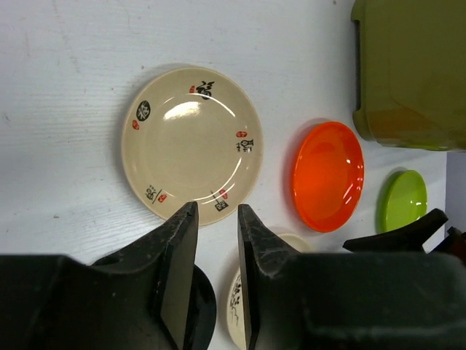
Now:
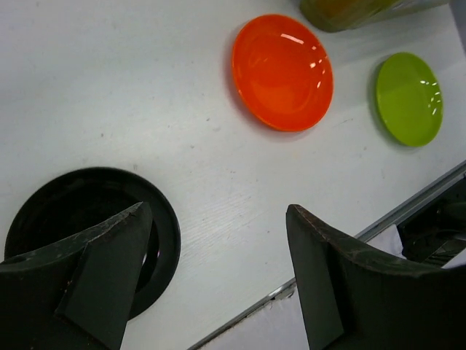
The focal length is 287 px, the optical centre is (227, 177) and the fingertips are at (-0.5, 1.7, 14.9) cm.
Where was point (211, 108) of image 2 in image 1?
[264, 198]
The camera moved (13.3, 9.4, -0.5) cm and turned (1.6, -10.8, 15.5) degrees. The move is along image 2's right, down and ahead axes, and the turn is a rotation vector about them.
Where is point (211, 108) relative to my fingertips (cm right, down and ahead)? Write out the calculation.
Same point in image 1: (264, 198)
Lens distortion: small
Corrected for the turn = (264, 198) rotated by (-1.6, 10.8, -15.5) degrees = (326, 188)
Parallax in x = 326 - 211 = 115 px
Pixels from centre = 326 - 227 = 99 px
Depth = (focal length * move right - pixels from centre * move ahead) / parallax = (287 * 13.3 - 99 * (-0.5)) / 115 = (3817.1 - (-49.5)) / 115 = 3866.6 / 115 = 33.6 cm
Right of the camera = (x - centre x) * depth / focal length = (211 - 227) * 33.6 / 287 = -1.9 cm
Down from the camera = (y - centre y) * depth / focal length = (108 - 177) * 33.6 / 287 = -8.1 cm
From the fingertips = (right, down, depth) - fingertips = (-1.9, -8.1, 33.6) - (-0.5, 1.7, 14.9) = (-1.4, -9.8, 18.7) cm
Is that point where the fingertips would close? no
